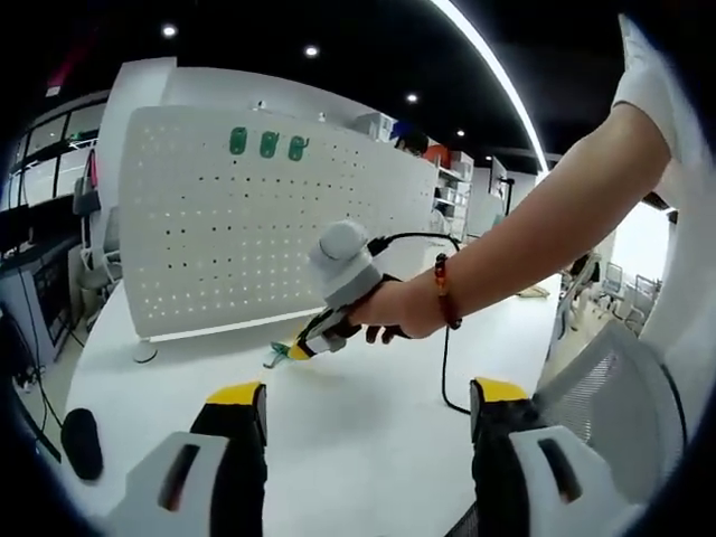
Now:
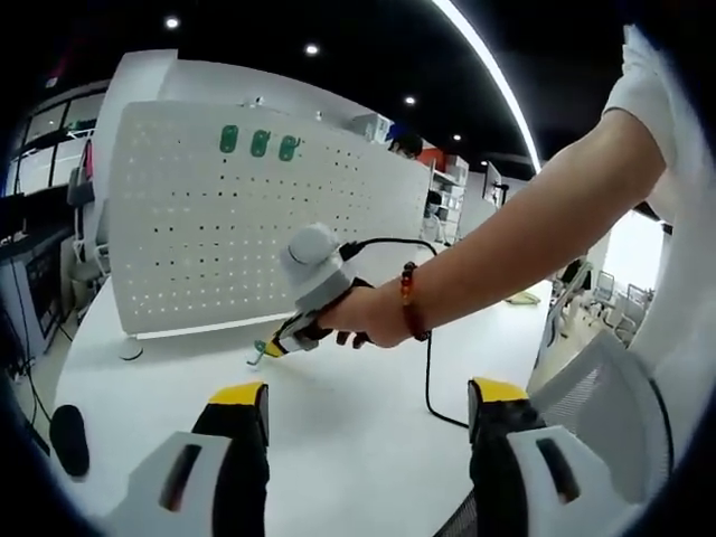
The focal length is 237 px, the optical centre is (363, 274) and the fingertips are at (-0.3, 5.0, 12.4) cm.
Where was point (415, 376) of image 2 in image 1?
[434, 369]
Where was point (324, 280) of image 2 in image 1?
[356, 275]
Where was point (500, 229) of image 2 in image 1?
[520, 222]
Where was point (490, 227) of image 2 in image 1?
[511, 220]
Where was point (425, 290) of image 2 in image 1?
[456, 281]
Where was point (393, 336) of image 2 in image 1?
[426, 326]
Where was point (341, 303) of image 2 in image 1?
[372, 298]
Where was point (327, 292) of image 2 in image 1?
[357, 287]
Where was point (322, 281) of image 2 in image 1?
[354, 276]
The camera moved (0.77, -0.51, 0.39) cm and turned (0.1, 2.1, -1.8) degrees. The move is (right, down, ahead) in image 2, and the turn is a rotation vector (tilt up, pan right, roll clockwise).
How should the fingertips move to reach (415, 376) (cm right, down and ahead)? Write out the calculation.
In image 1: (434, 369)
Lens distortion: small
With the camera's turn undone = (434, 369) rotated by (-0.1, -2.1, 1.8) degrees = (422, 371)
Disparity in x = 422 − 415 = 7 px, too small to triangulate
Estimated depth ≈ 34.2 cm
Right of the camera ≈ 8.2 cm
Down from the camera ≈ 16.0 cm
Offset = (right, down, depth) − fingertips = (8.2, 16.0, 34.2) − (-0.3, 5.0, 12.4) = (8.5, 11.0, 21.8) cm
If I closed now, would that point be between the fingertips? no
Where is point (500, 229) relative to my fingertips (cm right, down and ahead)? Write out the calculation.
In image 1: (520, 222)
Lens distortion: too large to triangulate
Estimated depth ≈ 15.7 cm
Right of the camera ≈ 10.5 cm
Down from the camera ≈ -3.4 cm
Offset = (right, down, depth) − fingertips = (10.5, -3.4, 15.7) − (-0.3, 5.0, 12.4) = (10.8, -8.4, 3.3) cm
If I closed now, would that point be between the fingertips? no
